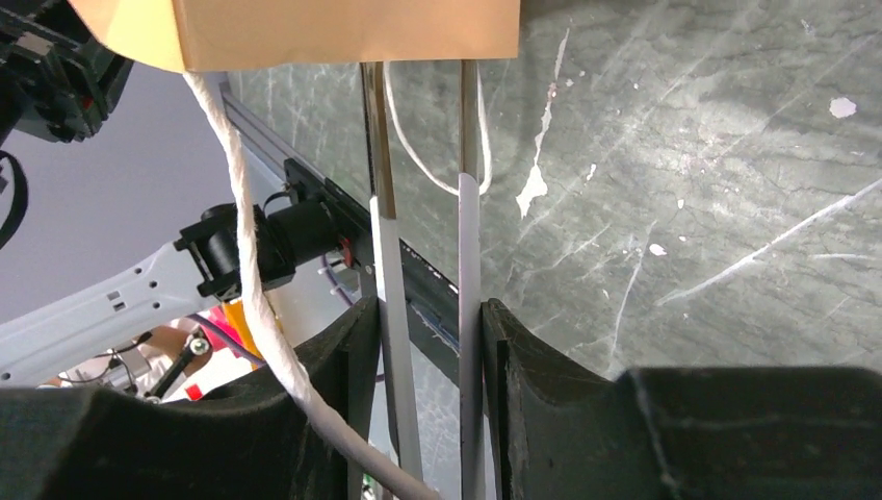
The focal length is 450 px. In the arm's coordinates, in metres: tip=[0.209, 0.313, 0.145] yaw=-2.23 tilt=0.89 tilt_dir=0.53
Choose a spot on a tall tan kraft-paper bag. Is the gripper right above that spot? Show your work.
Tall tan kraft-paper bag: pixel (179, 35)
Spot straight below the gripper: (643, 189)
Offset right in the picture ≈ -0.022 m
Offset up in the picture ≈ 0.083 m
Picture right, in the arm's axes = (cos(yaw), sin(yaw)) = (cos(-2.23), sin(-2.23)) = (-0.612, -0.790)
Picture up, in the arm's axes = (-sin(yaw), cos(yaw)) = (0.790, -0.612)
Move = offset right × picture right + offset up × picture up = -0.022 × (-0.612, -0.790) + 0.083 × (0.790, -0.612) = (0.079, -0.033) m
Target = tip + move = (0.209, 0.313) + (0.079, -0.033) = (0.288, 0.280) m
Distance to move = √(0.079² + (-0.033)²) = 0.086 m
Lined up (within 0.02 m)? 0.086 ≥ 0.02, so no
